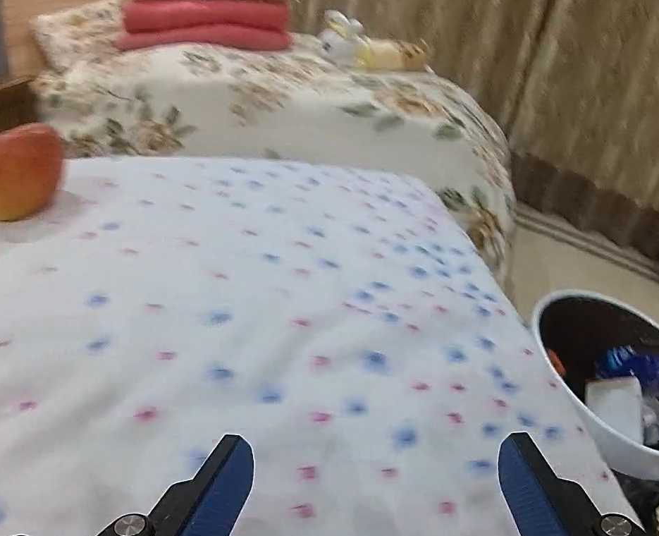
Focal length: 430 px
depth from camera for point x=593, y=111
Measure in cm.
163.9 centimetres
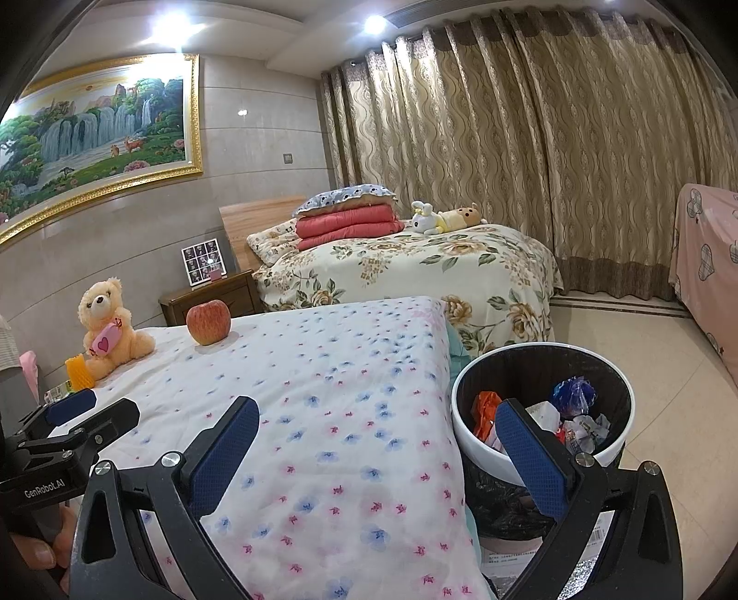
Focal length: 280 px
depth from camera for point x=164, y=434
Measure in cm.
23.0 centimetres
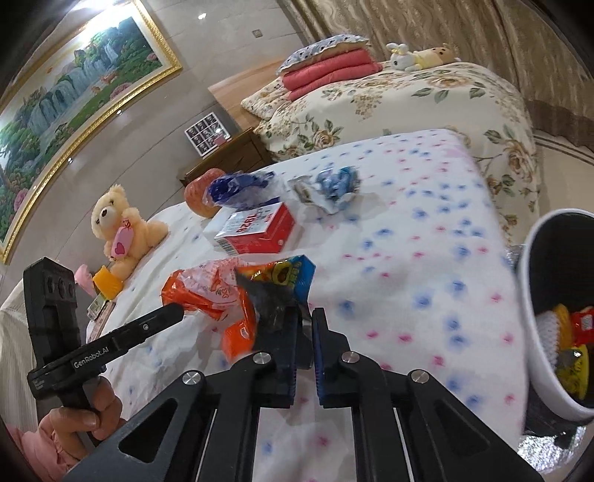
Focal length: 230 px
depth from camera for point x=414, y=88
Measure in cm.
57.6 centimetres
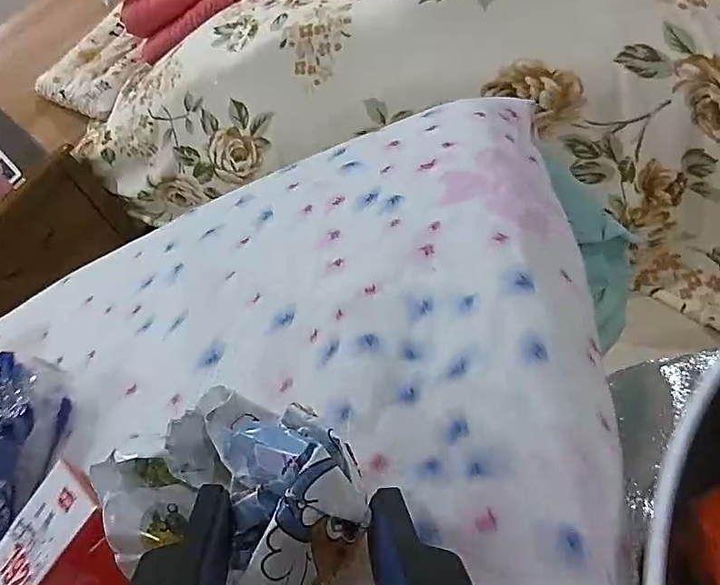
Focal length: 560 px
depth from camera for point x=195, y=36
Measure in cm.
110.1 centimetres
